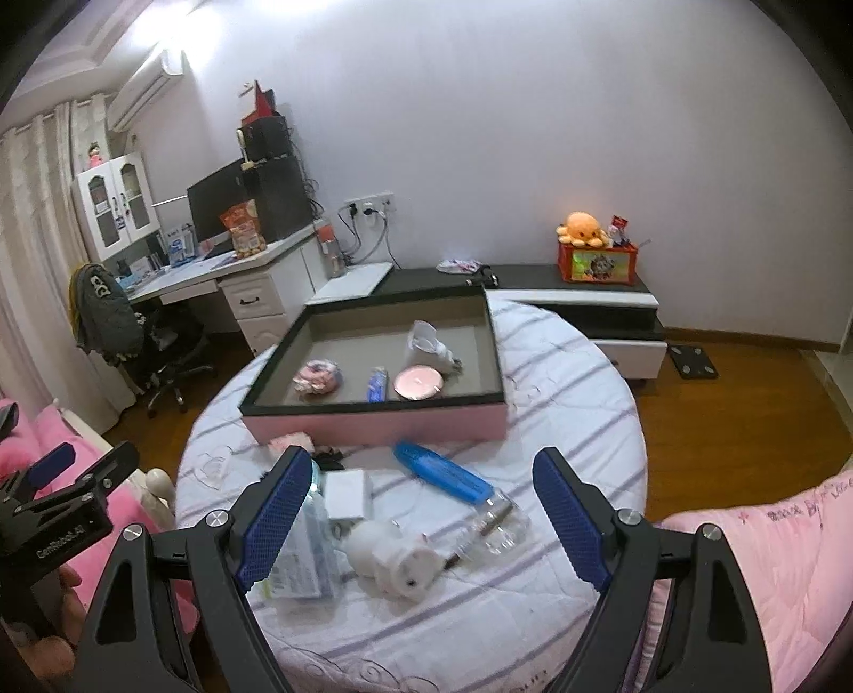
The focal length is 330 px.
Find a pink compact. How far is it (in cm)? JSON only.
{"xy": [419, 381], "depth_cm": 30.8}
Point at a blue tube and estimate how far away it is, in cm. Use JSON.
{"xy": [436, 470], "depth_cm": 27.6}
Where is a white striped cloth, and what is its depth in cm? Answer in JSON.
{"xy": [501, 626], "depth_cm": 16.6}
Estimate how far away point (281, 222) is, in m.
1.241
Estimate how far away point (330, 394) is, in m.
0.396
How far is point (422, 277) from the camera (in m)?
1.457
